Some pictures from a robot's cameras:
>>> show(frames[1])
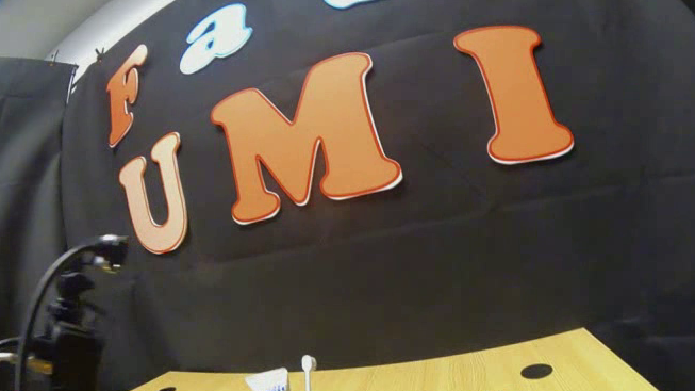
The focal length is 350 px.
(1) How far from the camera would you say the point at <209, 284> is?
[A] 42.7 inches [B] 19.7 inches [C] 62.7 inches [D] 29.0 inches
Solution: [D] 29.0 inches
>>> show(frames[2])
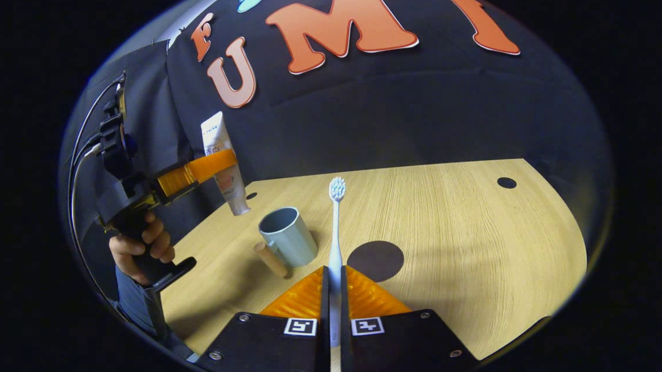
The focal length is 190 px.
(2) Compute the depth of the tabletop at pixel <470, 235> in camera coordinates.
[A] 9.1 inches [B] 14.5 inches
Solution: [A] 9.1 inches
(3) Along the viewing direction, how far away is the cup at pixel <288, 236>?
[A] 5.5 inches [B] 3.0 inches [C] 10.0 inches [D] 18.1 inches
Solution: [C] 10.0 inches
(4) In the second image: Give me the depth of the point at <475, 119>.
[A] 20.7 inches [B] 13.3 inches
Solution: [B] 13.3 inches
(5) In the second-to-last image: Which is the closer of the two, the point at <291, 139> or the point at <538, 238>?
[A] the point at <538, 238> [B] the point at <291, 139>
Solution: [A] the point at <538, 238>
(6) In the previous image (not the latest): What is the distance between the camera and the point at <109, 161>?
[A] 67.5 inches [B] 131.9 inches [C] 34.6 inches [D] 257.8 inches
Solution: [C] 34.6 inches
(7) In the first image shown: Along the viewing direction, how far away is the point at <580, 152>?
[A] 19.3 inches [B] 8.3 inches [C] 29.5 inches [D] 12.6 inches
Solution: [A] 19.3 inches
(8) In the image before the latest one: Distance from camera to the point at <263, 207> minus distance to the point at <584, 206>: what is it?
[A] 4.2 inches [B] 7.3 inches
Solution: [B] 7.3 inches
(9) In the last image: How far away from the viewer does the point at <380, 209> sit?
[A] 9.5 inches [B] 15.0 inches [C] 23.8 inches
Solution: [B] 15.0 inches
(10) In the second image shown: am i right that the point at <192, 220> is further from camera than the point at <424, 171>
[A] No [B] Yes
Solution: [B] Yes
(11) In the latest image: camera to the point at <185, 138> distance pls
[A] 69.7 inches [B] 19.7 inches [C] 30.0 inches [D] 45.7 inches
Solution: [C] 30.0 inches
